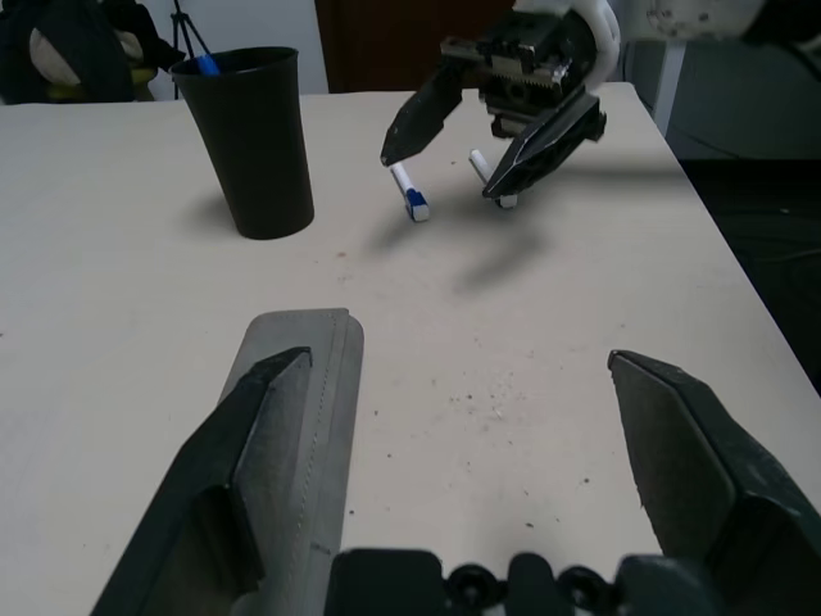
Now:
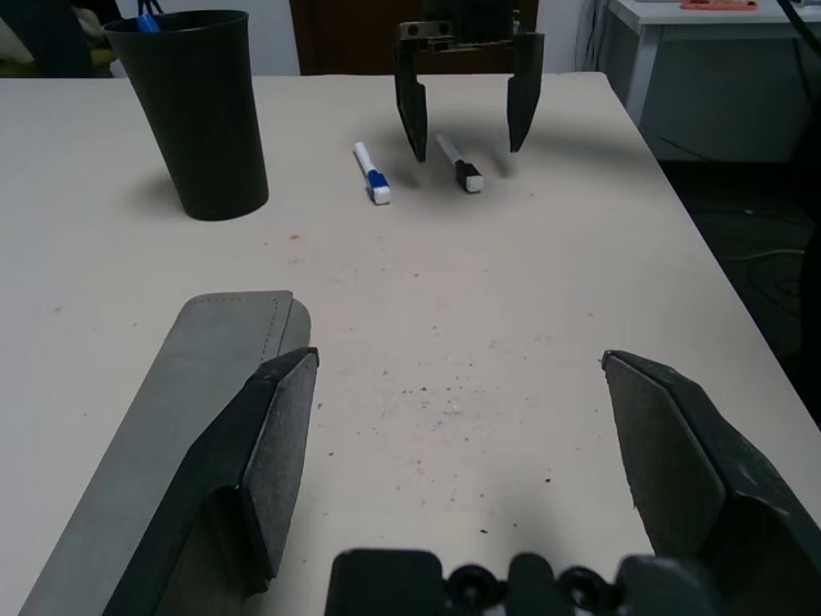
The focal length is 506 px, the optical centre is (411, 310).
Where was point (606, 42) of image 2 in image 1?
[631, 49]
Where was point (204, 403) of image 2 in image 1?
hidden
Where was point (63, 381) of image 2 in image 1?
[147, 391]
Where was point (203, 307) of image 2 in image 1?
[269, 324]
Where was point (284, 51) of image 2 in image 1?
[312, 64]
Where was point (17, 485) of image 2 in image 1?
[119, 482]
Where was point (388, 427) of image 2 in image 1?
[438, 432]
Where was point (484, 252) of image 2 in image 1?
[520, 267]
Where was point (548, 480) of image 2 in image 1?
[586, 481]
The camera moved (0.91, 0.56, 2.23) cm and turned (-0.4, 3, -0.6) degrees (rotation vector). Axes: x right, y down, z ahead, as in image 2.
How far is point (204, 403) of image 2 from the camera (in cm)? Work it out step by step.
In image 1: hidden, so can't triangulate
Depth ≈ 18.1 cm
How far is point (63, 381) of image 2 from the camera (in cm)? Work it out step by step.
In image 1: (147, 391)
Lens distortion: small
With the camera's turn undone = (147, 391) rotated by (0.4, -3, 0.6) degrees = (112, 387)
Parallax in x = 112 - 63 = 49 px
Pixels from centre = 112 - 411 = -299 px
Depth = (focal length * move right - pixels from centre * move ahead) / parallax = (506 * 0.91 - (-299) * 2.23) / 49 = (460.46 - (-666.77)) / 49 = 1127.23 / 49 = 23.0 cm
